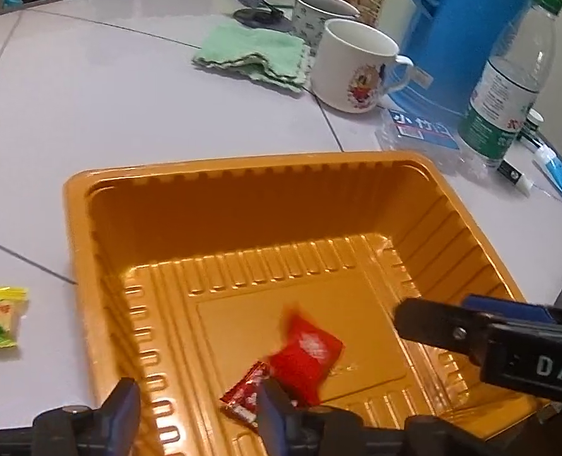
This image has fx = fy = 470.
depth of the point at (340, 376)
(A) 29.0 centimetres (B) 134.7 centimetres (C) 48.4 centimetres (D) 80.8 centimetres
A
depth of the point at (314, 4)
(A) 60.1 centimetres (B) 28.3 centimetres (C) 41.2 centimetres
A
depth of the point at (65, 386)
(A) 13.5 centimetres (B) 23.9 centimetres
B
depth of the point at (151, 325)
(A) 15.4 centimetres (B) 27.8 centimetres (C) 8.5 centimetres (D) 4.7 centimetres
B
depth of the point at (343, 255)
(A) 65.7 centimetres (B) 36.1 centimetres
B
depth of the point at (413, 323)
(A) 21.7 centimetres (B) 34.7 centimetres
A
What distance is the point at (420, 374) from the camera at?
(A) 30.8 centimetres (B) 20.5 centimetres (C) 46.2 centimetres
A
